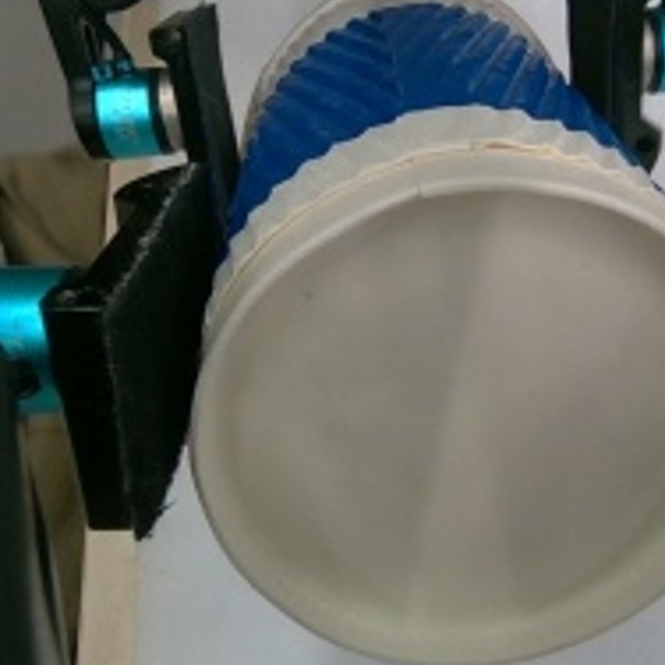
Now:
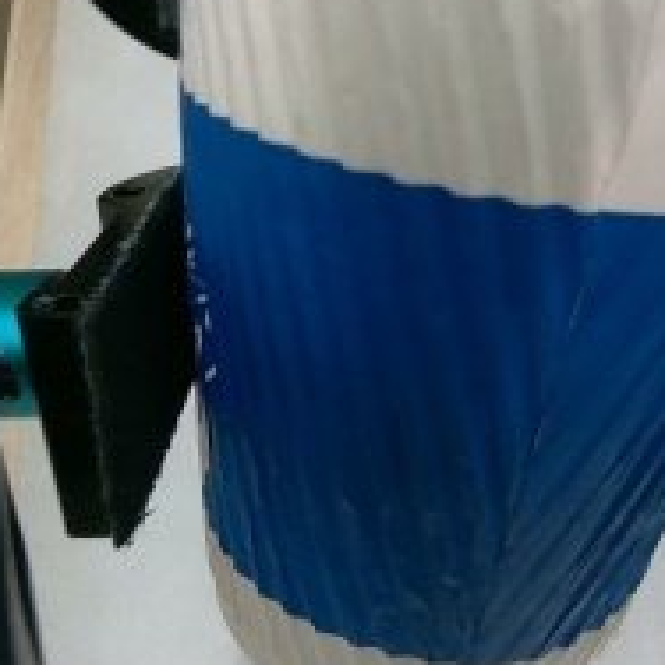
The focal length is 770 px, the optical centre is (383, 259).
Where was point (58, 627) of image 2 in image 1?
[181, 643]
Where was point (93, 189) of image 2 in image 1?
hidden
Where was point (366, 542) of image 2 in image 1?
moved
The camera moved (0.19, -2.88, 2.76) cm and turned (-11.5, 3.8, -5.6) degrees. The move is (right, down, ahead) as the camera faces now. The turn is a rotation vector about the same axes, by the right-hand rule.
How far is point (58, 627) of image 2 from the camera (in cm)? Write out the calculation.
Same point in image 1: (181, 643)
Lens distortion: small
Without the rotation = (181, 643) rotated by (11.5, -3.8, 5.6) degrees = (114, 449)
Shift in y = 449 - 627 = -178 px
Pixels from centre = 449 - 259 = 190 px
Depth = (focal length * move down - pixels from centre * move ahead) / shift = (770 * (-2.88) - 190 * 2.76) / (-178) = (-2217.6 - 524.4) / (-178) = -2742 / (-178) = 15.4 cm
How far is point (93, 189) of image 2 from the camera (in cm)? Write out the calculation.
Same point in image 1: hidden, so can't triangulate
Depth by eye: about 18.9 cm
